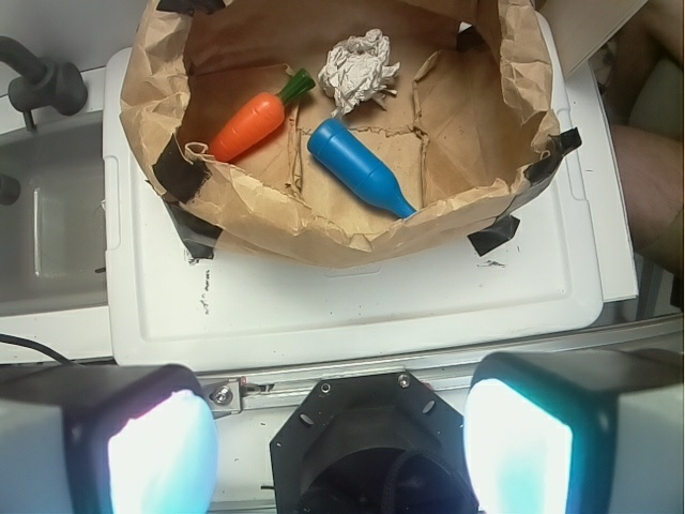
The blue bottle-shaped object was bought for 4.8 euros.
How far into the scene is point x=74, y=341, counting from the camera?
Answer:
29.6 cm
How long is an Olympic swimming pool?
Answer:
50 metres
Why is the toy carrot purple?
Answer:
It isn't purple; it's orange.
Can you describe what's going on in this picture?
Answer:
An open brown paper bag, held with black tape, sits on a white plastic lid and contains a toy carrot, a blue bottle-shaped object and a crumpled ball. A sink with a dark faucet is on the left, and part of a person is visible on the right. Two glowing gripper fingers reach in from the bottom.
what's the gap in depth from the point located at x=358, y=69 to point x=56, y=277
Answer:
7.6 cm
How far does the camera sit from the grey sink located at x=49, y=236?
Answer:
34.5 cm
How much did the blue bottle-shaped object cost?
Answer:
4.8 euros
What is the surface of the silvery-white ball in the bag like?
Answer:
Crumpled and wrinkled
